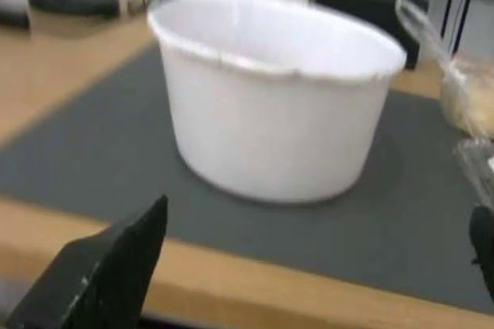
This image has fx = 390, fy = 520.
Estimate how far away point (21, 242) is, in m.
0.271
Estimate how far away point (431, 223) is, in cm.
34.7
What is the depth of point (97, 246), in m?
0.092
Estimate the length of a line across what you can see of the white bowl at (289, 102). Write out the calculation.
Actual span ≈ 17.5 cm
Opposite edges: (166, 76), (376, 122)
Span in pixels = √((376 − 166)² + (122 − 76)²) = 215 px
